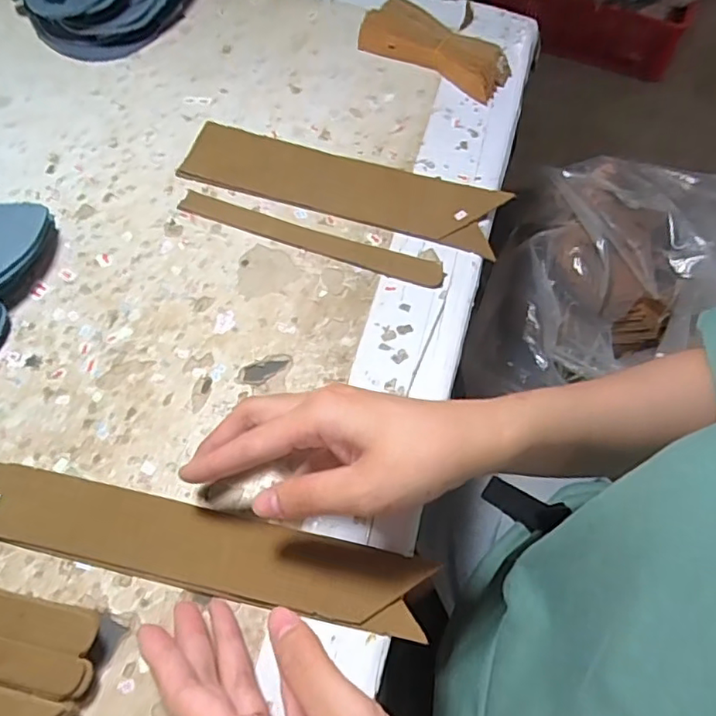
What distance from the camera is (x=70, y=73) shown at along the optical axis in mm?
486

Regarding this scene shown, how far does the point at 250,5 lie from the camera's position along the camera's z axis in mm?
528

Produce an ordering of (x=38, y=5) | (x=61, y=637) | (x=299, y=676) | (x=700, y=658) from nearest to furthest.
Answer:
(x=700, y=658)
(x=299, y=676)
(x=61, y=637)
(x=38, y=5)

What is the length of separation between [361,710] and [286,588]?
97 millimetres

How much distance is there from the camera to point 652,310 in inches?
26.35

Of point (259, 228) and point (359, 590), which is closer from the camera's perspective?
point (359, 590)

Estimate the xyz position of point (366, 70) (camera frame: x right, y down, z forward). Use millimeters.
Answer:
(8, -244, 492)

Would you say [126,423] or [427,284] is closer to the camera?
[126,423]

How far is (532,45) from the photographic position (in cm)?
53.8

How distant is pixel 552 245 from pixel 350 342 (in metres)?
0.39

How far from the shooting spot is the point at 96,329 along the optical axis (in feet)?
1.23

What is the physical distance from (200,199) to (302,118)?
11.1cm

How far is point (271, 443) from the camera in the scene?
269 mm

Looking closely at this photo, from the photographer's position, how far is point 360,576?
30.5 centimetres

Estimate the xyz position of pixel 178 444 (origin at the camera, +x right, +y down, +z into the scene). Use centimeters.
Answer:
(-10.3, 5.0, 34.2)

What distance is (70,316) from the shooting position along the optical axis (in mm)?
379

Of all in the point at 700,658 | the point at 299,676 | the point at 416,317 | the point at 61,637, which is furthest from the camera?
the point at 416,317

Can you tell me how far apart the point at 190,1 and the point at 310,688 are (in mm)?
575

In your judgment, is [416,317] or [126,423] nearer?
[126,423]

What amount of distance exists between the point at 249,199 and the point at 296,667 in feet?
1.02

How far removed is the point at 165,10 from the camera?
497 millimetres

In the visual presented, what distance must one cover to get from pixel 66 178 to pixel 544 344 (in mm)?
463

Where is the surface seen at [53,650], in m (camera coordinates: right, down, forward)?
(-0.139, 0.134, 0.276)
